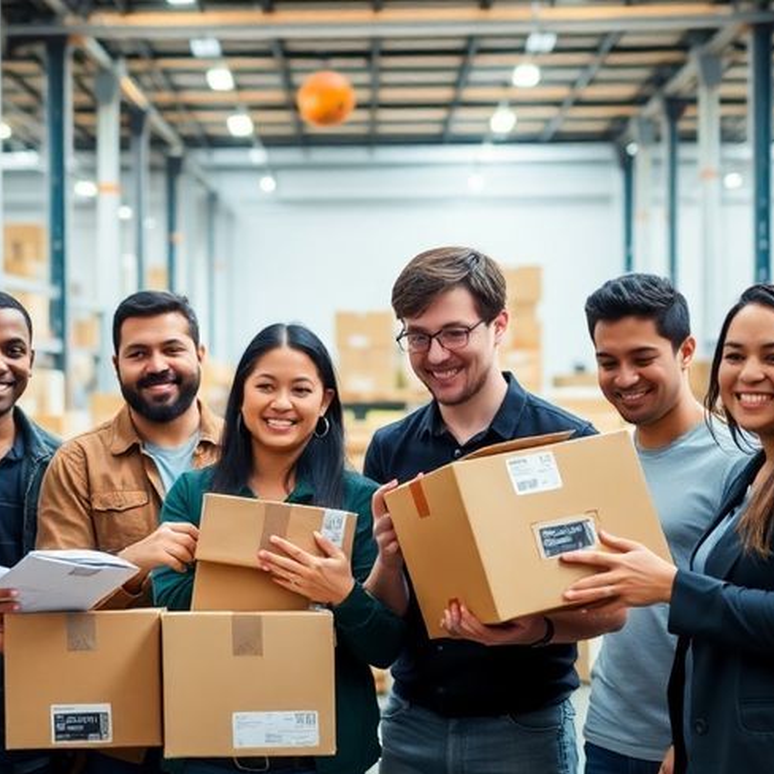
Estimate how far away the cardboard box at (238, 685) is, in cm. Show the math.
Edge pixels: (161, 686), (336, 685)
Real size ~ 30.0 cm
Size in the image = sqrt((336 - 161)**2 + (686 - 685)**2) = 175 px
Focal length ~ 1230 px
Distance = focal length * real size / size in the image = 1230 * 30.0 / 175 = 210.9 cm
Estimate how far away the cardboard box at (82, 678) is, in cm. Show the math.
Edge pixels: (4, 678), (161, 678)
Real size ~ 27.3 cm
Size in the image = 161 - 4 = 157 px
Distance = focal length * real size / size in the image = 1230 * 27.3 / 157 = 213.9 cm
